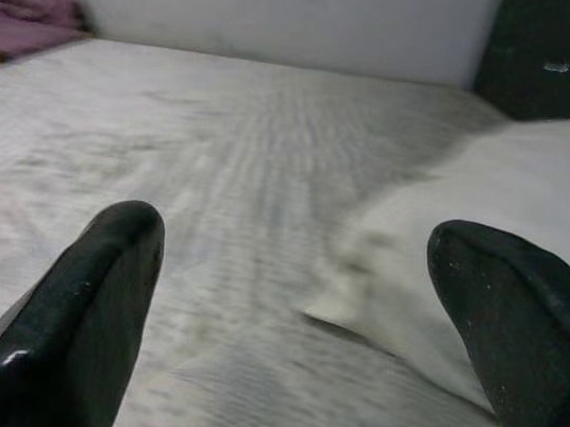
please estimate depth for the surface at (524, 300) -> 7.1 centimetres.
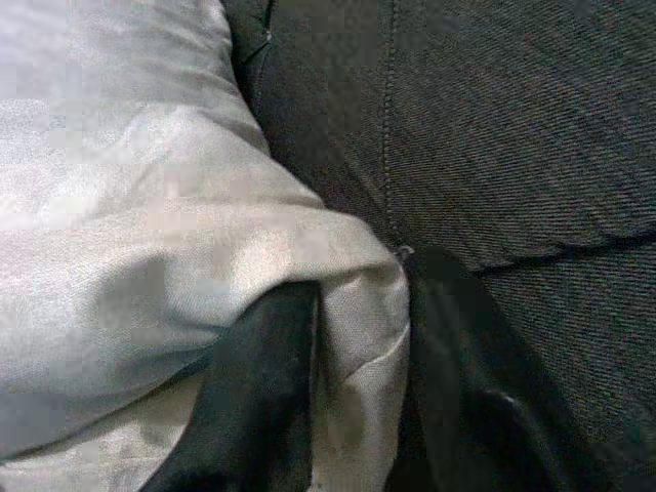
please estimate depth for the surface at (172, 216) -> 8.8 centimetres.
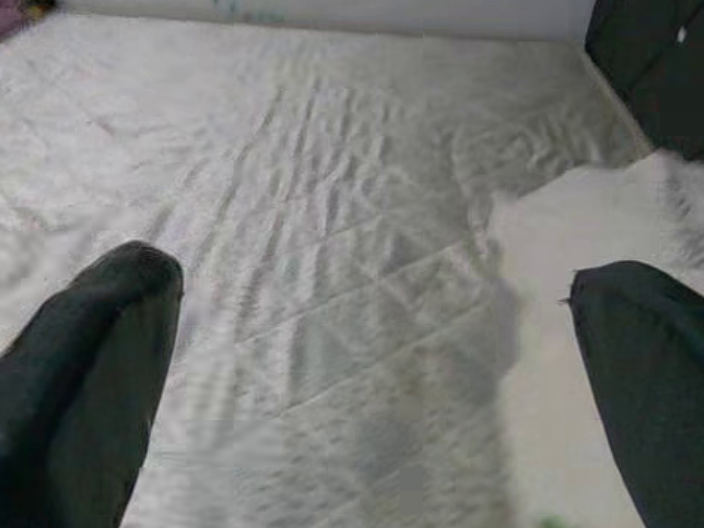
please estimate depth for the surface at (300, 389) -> 57.0 centimetres.
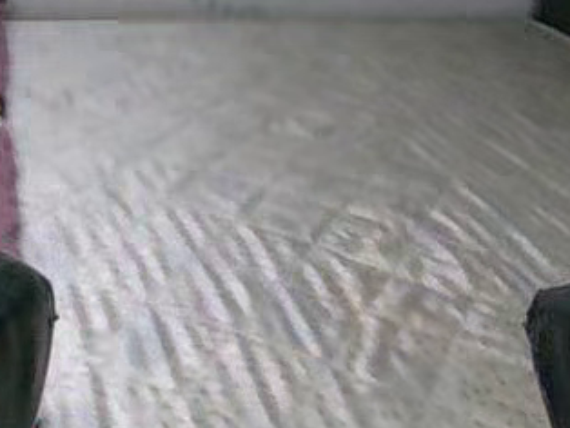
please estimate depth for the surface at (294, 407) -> 60.8 centimetres.
